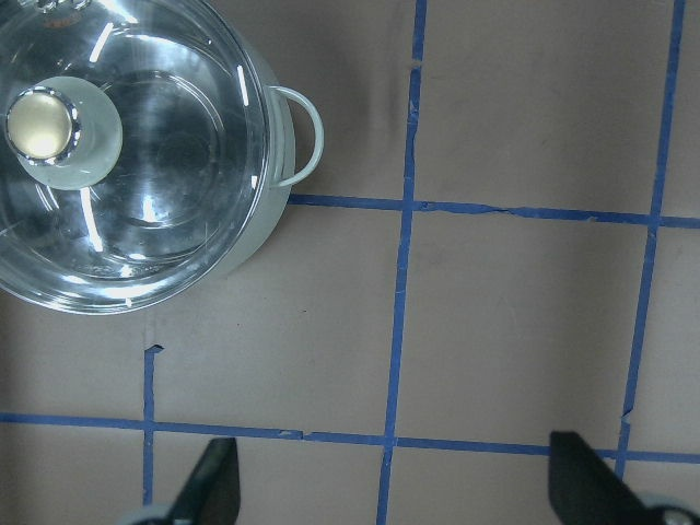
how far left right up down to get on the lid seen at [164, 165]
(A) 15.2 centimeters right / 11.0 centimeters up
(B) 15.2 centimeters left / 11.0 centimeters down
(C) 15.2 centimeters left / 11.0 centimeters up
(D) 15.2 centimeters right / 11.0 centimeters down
C
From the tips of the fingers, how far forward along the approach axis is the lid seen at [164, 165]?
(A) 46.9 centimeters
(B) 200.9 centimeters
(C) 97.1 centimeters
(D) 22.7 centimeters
D
